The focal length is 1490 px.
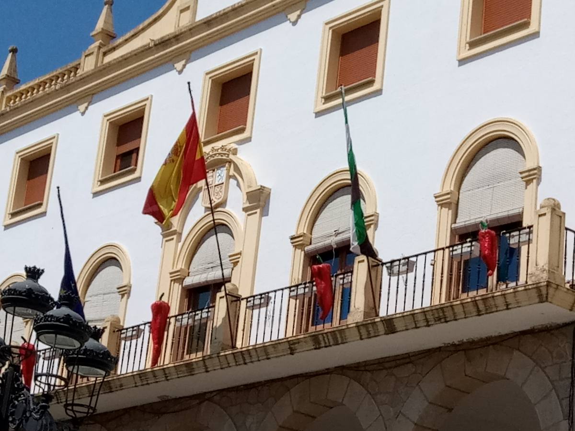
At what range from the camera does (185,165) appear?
76.7 ft

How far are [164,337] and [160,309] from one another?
1.51 ft

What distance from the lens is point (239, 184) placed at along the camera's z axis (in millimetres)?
24562

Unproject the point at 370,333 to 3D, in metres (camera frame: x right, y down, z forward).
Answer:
(1.09, 1.55, 19.66)

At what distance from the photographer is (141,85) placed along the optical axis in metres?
27.7

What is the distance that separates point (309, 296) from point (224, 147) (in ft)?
13.6

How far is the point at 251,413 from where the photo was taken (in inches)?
880

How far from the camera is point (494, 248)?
61.6ft

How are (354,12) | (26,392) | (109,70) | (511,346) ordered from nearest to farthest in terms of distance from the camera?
(26,392), (511,346), (354,12), (109,70)

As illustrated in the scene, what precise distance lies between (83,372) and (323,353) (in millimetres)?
5338

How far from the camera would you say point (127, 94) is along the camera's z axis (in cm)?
2795

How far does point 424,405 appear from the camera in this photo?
19859mm

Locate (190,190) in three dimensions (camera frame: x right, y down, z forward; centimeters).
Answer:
(-166, -43, 2555)

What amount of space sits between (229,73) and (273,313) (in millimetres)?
5276

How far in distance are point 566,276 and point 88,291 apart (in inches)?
427

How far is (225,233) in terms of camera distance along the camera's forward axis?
24641 mm

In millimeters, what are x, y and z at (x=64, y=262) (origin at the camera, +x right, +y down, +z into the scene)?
(-3444, 723, 23062)

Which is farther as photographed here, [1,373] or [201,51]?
[201,51]

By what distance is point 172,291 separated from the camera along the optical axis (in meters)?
25.0

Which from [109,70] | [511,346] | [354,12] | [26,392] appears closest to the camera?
[26,392]

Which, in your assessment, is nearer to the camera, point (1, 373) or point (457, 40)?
point (1, 373)

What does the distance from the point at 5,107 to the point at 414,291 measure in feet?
44.3

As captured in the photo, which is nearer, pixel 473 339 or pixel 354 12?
pixel 473 339
